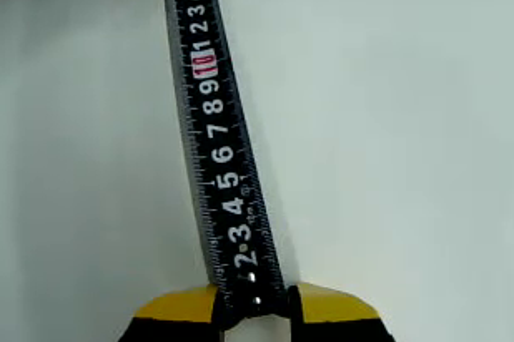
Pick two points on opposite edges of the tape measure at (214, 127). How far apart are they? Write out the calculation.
Actual size ≈ 2.3 cm
Endpoints: (184, 134), (244, 121)
Apparent size = √((244 − 184)² + (134 − 121)²) = 61 px
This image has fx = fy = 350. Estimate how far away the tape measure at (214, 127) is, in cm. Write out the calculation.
Distance from the camera = focal length × actual size / apparent size = 350 × 2.3 / 61 = 13.2 cm
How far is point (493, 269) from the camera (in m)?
0.12
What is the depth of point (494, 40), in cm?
15.9
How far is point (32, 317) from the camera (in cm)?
12.0
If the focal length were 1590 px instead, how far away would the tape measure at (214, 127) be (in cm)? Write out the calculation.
Distance from the camera = focal length × actual size / apparent size = 1590 × 2.3 / 61 = 60.0 cm
